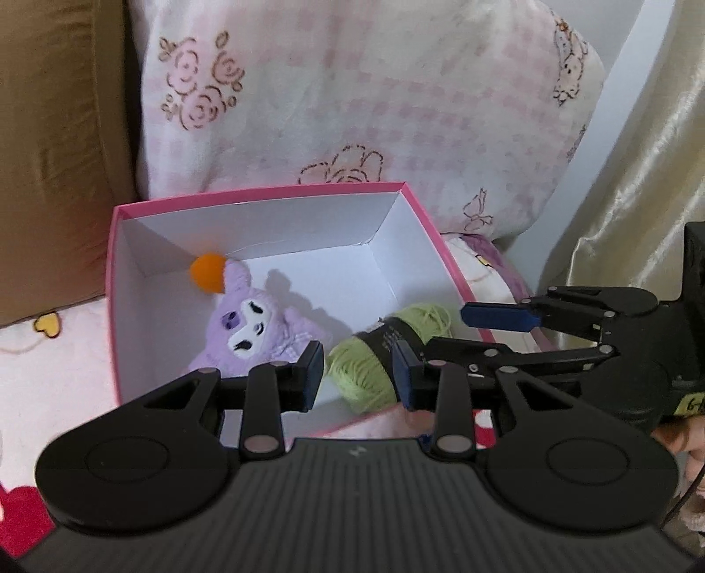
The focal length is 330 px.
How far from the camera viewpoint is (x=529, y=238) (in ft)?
2.80

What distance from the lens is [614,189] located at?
0.46m

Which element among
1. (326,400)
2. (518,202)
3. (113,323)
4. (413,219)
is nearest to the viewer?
(113,323)

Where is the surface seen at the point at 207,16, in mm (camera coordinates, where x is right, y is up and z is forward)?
(-101, 173, 155)

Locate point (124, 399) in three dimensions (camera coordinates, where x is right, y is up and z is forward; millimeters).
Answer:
(-143, -79, 156)

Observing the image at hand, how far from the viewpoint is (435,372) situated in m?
0.10

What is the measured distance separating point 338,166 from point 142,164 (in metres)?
0.19

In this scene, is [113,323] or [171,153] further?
[171,153]

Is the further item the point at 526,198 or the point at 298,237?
the point at 526,198

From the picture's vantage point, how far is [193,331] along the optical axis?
0.949 feet

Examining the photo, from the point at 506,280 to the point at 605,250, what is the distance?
0.981 ft

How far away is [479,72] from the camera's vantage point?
0.894ft

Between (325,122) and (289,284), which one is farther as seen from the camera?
(289,284)

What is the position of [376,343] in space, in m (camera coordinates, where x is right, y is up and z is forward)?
(0.017, -0.059, 0.271)

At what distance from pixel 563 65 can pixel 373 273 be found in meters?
0.37

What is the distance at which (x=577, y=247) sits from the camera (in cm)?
54.2

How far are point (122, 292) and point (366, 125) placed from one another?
256mm

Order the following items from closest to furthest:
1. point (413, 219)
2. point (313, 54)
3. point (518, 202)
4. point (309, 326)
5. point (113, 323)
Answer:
point (113, 323)
point (313, 54)
point (309, 326)
point (413, 219)
point (518, 202)

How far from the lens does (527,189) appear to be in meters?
0.44

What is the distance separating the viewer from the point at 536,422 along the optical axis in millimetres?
61

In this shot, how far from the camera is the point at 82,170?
0.18 metres

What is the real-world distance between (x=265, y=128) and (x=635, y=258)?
71.0 cm

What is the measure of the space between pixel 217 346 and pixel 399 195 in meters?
0.24
